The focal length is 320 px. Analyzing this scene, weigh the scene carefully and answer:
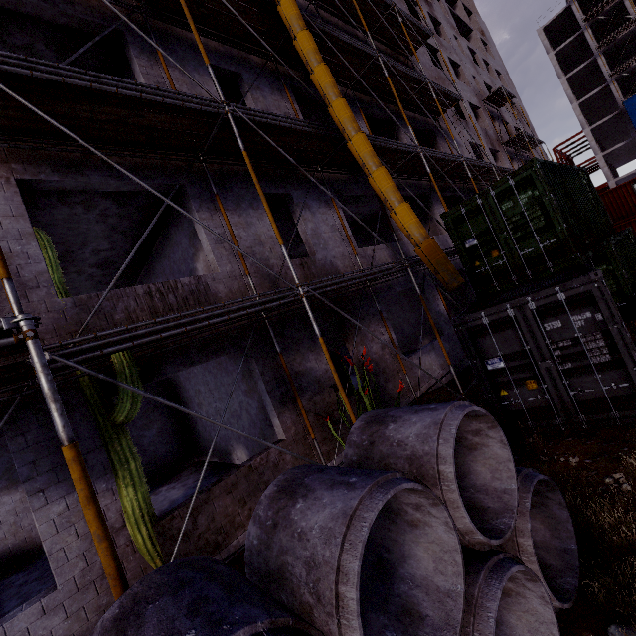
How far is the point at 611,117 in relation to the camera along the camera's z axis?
42844mm

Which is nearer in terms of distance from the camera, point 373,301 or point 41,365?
point 41,365

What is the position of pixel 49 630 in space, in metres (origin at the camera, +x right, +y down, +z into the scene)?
(-3.50, 4.07, 4.14)

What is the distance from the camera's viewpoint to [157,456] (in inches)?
482

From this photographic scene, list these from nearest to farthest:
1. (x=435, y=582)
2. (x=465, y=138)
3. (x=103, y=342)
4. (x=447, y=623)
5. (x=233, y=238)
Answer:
1. (x=447, y=623)
2. (x=435, y=582)
3. (x=103, y=342)
4. (x=233, y=238)
5. (x=465, y=138)

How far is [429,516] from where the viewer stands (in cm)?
257

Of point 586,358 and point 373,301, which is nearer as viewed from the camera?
point 586,358

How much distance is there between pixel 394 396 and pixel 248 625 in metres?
8.48

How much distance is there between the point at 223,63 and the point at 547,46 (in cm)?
5891

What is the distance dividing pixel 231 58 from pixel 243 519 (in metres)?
12.1

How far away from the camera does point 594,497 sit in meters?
4.09

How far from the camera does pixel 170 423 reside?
12.8 meters

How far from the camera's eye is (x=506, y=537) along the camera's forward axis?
2.76 m

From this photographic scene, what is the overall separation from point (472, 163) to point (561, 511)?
51.5 ft

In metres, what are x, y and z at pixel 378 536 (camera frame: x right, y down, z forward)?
(0.57, 2.06, 3.00)

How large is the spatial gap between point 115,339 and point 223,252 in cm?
381

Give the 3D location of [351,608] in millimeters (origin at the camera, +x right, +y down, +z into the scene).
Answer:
(185, 1619, 1771)

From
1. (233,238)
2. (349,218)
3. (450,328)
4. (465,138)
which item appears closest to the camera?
(233,238)

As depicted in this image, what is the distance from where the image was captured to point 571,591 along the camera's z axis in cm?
316

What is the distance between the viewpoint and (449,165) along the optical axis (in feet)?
48.4

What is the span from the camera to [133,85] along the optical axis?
5.25 metres

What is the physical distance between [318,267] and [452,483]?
7.24m

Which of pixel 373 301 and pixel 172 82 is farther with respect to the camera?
pixel 373 301
